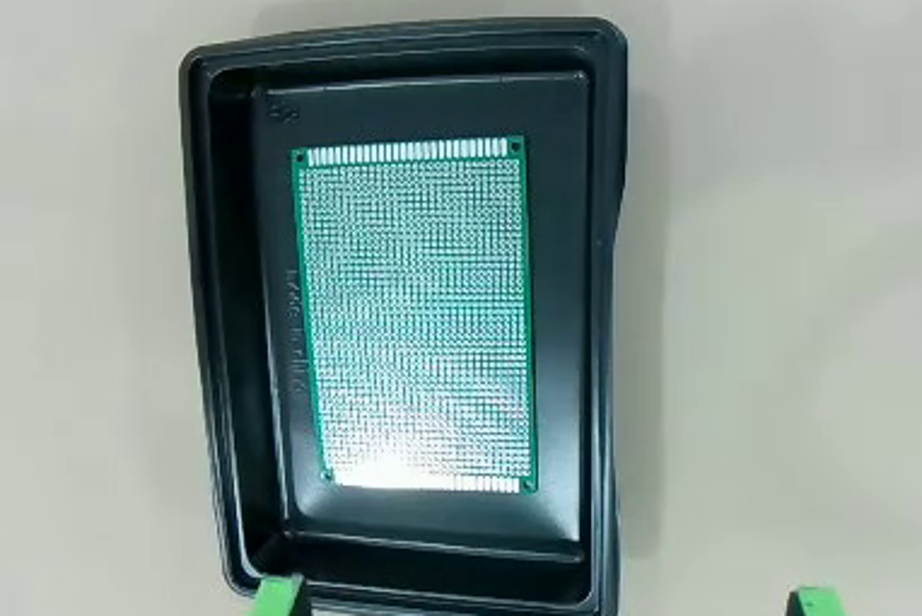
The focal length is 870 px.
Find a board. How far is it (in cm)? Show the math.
Pixel: (411, 317)
Endpoints: (407, 143), (423, 488)
Size in the image = sqrt((423 - 407)**2 + (488 - 143)**2) = 345 px
True size ~ 12.0 cm
Distance from the camera = focal length * true size / size in the image = 870 * 12.0 / 345 = 30.3 cm
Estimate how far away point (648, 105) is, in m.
0.258
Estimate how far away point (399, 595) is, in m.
0.284
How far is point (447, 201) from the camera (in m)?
0.275
